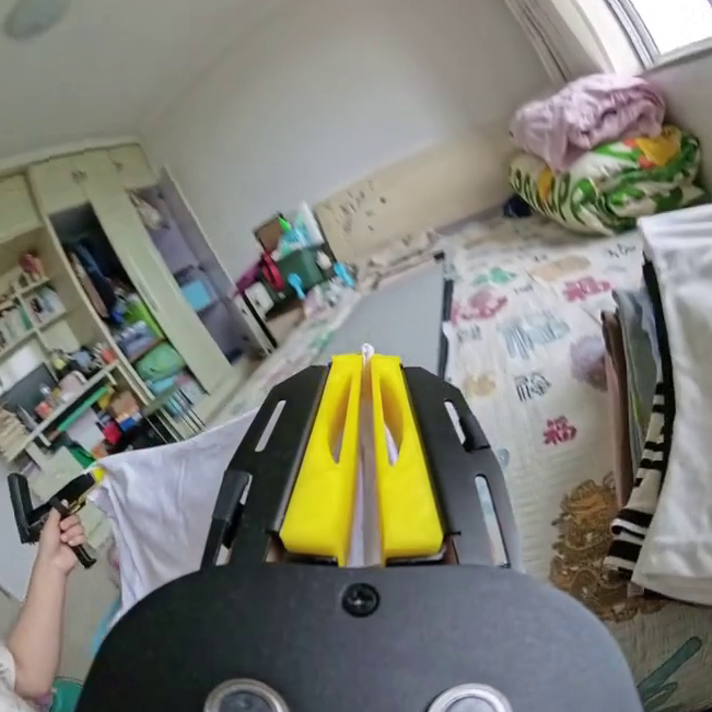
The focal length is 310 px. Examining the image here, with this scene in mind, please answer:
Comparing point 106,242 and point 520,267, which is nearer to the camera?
point 520,267

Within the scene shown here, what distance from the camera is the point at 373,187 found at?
2.73 metres

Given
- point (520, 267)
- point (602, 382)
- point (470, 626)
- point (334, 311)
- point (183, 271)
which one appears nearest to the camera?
point (470, 626)

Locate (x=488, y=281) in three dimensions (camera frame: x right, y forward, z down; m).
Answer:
(0.585, 1.272, -0.332)

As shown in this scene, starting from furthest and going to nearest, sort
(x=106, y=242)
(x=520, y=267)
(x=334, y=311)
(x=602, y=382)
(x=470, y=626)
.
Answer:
(x=106, y=242) → (x=334, y=311) → (x=520, y=267) → (x=602, y=382) → (x=470, y=626)

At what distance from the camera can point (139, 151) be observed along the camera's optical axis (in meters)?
3.06

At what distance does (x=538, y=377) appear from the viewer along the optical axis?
64.1 cm

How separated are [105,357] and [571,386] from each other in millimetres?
3773

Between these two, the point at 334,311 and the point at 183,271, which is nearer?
the point at 334,311

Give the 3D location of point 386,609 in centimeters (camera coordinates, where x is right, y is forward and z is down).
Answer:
(0.5, 4.2, 4.3)

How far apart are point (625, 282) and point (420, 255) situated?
1697 millimetres

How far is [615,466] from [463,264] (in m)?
1.48

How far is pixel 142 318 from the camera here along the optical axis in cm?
311.5

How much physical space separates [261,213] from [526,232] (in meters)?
2.76

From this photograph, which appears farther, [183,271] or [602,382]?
[183,271]

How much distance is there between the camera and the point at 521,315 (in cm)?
90.6

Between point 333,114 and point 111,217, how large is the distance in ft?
8.97

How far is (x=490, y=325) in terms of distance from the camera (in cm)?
94.5

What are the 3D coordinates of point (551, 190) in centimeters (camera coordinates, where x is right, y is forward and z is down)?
(103.2, 130.8, -88.1)

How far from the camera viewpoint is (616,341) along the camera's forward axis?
47.5 centimetres

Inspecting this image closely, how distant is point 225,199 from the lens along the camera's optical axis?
3230mm

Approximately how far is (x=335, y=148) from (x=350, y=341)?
7.659 feet

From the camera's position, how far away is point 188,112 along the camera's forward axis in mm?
2718
